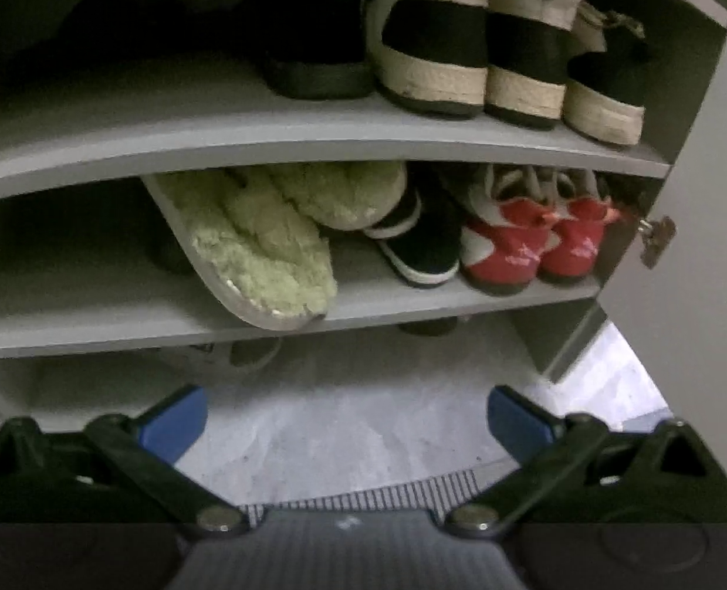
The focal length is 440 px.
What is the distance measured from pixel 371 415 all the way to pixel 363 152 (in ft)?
1.223

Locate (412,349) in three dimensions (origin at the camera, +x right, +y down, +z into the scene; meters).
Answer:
(0.072, 0.080, 0.634)

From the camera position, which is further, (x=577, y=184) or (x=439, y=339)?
(x=439, y=339)

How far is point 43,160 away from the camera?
0.709ft

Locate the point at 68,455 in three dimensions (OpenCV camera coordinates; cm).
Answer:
(-6.3, 3.5, 7.3)

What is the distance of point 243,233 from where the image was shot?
1.073 ft

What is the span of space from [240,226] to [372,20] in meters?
0.203

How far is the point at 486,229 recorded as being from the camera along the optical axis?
1.357 ft

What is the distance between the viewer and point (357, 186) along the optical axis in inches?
12.64

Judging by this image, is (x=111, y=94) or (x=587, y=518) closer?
(x=587, y=518)

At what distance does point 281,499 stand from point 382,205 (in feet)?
1.120

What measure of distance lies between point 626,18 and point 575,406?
20.89 inches

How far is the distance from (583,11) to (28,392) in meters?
0.739

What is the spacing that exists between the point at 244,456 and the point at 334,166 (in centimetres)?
35.4

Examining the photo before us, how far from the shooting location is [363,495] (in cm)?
47.3

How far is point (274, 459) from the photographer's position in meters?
0.487

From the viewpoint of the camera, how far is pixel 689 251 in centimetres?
34.6

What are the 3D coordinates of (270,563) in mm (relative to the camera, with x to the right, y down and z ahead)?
(-12, 36, 49)

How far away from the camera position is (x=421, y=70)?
284mm

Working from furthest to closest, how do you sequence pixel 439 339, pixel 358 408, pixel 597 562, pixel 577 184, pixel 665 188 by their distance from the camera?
pixel 439 339 → pixel 358 408 → pixel 577 184 → pixel 665 188 → pixel 597 562

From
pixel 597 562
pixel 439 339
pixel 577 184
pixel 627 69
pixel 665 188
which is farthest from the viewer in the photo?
pixel 439 339

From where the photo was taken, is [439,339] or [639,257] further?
[439,339]

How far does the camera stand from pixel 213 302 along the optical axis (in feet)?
1.269
